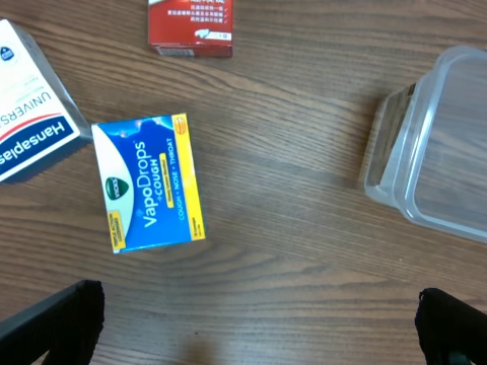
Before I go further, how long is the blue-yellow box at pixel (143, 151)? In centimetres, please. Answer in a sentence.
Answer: Measured along its longest side, the blue-yellow box at pixel (143, 151) is about 11.0cm.
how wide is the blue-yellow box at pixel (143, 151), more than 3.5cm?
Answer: yep
